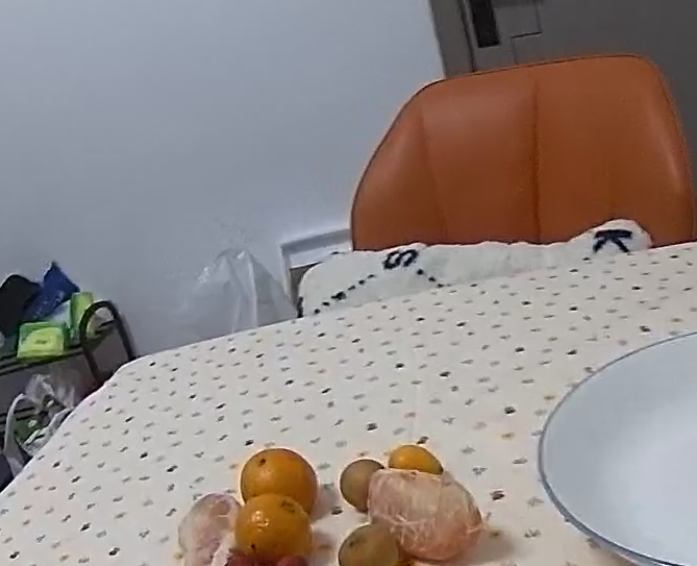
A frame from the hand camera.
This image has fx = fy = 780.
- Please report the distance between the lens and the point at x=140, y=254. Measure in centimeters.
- approximately 208.4 cm
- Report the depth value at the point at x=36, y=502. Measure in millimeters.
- approximately 523 mm
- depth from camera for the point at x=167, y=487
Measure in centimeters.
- approximately 49.2 cm
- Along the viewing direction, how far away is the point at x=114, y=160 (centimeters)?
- approximately 201.1 cm
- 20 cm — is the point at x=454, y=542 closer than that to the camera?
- no
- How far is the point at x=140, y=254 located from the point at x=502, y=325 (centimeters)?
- approximately 165.5 cm
